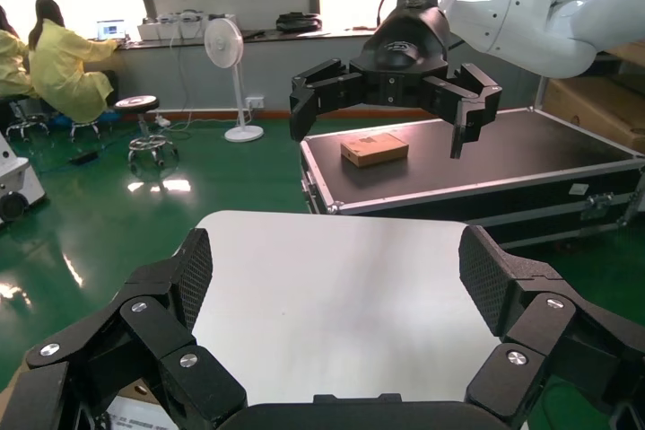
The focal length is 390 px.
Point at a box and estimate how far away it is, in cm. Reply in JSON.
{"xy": [376, 149], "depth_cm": 169.9}
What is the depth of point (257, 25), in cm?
356.2
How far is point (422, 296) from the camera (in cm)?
67.5
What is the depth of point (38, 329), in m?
1.686
